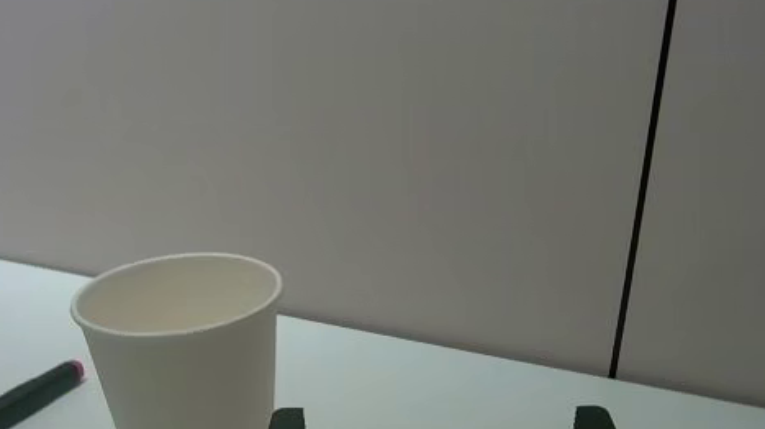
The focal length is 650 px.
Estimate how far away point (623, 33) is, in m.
0.355
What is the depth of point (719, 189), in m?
0.368
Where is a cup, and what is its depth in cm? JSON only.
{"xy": [208, 408], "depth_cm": 26.8}
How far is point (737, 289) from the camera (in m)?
0.387
